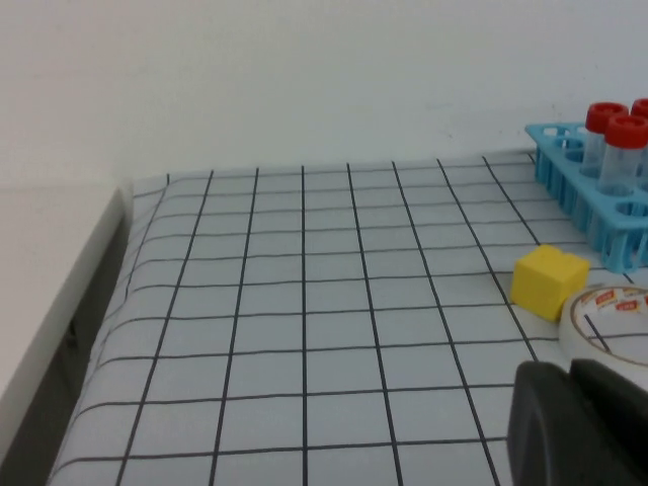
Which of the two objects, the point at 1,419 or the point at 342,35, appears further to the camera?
the point at 342,35

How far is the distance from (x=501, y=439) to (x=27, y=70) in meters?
0.515

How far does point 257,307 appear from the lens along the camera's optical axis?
1.419ft

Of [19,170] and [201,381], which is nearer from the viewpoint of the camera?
[201,381]

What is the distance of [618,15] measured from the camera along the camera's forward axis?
58.4cm

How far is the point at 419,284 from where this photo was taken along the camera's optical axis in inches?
17.76

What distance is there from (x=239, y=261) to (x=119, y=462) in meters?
0.196

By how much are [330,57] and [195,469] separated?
0.404 m

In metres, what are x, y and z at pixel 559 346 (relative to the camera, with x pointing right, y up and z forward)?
(0.147, -0.062, 0.390)

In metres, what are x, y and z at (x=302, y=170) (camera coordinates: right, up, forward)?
(-0.024, 0.080, 0.630)

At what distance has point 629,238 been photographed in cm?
44.1

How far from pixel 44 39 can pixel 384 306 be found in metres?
0.395

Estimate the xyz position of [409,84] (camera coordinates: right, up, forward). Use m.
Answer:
(0.082, 0.160, 0.604)

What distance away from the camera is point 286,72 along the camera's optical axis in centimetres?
58.9

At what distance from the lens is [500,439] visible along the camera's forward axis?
32.8 centimetres

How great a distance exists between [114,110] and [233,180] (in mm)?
130

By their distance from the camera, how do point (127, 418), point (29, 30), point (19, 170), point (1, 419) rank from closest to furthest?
point (127, 418)
point (1, 419)
point (29, 30)
point (19, 170)

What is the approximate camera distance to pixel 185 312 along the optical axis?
16.92 inches

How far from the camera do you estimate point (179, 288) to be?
0.456 metres

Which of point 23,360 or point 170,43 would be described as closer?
point 23,360

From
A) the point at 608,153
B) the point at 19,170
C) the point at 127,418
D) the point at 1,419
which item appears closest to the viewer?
the point at 127,418

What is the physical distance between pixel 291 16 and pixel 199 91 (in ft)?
0.367

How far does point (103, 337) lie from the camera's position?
1.410 ft
